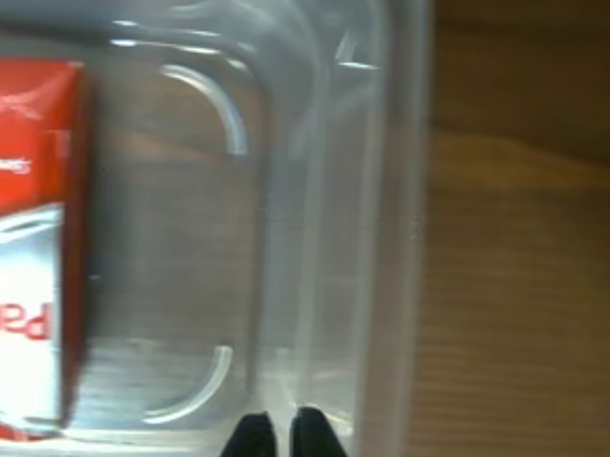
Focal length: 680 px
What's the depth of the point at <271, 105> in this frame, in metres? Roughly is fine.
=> approximately 0.19 metres
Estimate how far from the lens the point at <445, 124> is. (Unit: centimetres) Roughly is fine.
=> approximately 20 centimetres
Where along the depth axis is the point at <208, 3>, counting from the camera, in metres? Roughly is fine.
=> approximately 0.19 metres
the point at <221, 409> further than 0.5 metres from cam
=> no
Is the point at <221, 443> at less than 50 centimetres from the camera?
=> yes
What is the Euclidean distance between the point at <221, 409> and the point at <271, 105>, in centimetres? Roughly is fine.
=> approximately 9 centimetres
